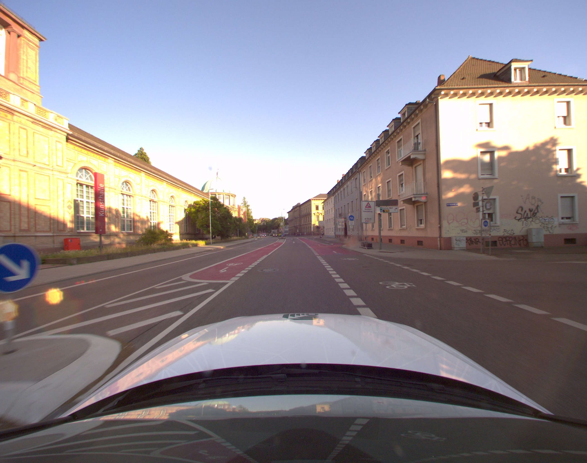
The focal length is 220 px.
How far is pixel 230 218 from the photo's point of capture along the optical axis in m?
39.4

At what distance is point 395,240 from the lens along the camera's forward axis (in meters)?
23.3

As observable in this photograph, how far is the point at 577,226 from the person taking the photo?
15.6 metres

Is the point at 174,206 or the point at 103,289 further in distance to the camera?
the point at 174,206

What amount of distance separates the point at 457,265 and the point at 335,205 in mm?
47062

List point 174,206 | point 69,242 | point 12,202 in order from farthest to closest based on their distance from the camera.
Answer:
point 174,206 > point 69,242 > point 12,202

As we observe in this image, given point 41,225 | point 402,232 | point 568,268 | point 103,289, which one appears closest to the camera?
point 103,289

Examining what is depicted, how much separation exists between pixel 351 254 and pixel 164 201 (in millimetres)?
28878

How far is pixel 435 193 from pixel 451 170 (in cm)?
177

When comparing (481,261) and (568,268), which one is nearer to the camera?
(568,268)

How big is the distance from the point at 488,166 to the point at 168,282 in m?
20.9

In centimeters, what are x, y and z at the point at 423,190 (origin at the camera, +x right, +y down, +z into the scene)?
(1035, -324, 1813)

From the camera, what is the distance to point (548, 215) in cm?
1564

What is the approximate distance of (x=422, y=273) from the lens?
304 inches

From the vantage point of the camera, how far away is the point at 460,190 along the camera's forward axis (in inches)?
614

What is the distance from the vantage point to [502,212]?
51.3ft

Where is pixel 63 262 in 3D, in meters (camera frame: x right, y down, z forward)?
(-13.12, 1.77, 12.33)

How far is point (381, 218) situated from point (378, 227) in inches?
51.2

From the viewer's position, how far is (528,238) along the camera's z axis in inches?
612

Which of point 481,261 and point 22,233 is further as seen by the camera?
point 22,233

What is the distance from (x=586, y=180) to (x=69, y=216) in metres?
39.4

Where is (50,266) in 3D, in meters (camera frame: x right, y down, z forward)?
(-13.31, 1.92, 11.83)

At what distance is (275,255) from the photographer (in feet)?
48.6
